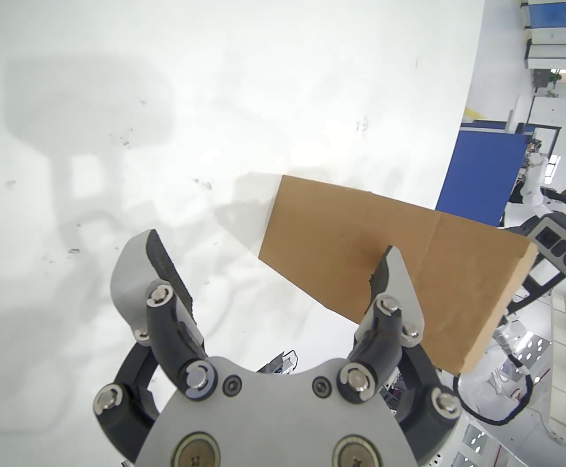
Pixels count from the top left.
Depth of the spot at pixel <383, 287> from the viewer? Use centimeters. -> 9.8 cm
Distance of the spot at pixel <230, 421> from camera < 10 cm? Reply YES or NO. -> YES
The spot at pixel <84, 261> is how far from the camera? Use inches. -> 4.5 in
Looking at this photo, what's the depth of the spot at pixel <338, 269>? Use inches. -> 5.8 in
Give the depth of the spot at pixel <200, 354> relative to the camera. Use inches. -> 2.8 in
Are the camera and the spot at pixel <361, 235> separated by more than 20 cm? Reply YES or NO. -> NO
